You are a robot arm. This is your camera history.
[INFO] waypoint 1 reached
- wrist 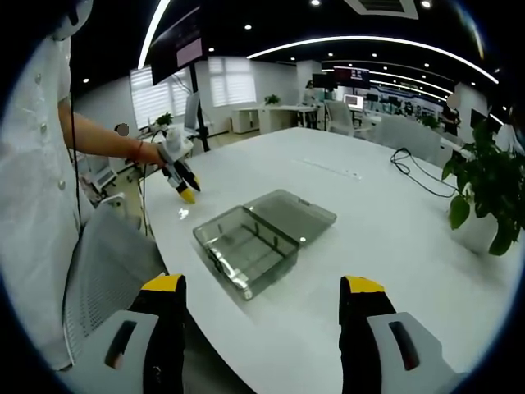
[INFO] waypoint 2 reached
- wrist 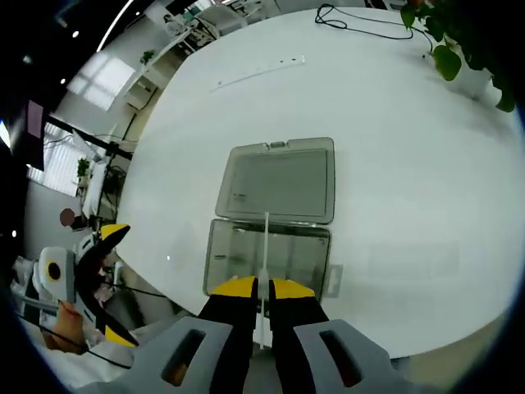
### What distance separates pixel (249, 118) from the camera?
318 millimetres

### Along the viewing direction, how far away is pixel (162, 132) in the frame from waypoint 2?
491 millimetres

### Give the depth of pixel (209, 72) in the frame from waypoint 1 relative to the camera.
3885 millimetres

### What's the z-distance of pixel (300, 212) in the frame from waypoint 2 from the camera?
202 millimetres

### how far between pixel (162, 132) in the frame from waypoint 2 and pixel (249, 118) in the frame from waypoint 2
367 millimetres

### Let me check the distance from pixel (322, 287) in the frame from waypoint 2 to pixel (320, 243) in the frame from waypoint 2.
63 millimetres

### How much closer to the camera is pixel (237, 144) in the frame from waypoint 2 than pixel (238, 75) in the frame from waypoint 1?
4089 millimetres

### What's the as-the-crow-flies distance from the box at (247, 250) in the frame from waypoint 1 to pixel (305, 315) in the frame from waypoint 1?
155 millimetres

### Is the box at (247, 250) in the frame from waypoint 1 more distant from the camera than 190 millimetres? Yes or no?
Yes

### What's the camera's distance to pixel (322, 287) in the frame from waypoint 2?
155 millimetres

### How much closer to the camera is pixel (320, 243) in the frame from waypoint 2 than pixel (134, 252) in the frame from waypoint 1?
48 millimetres

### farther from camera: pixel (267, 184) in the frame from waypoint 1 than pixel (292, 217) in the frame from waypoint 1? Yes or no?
Yes

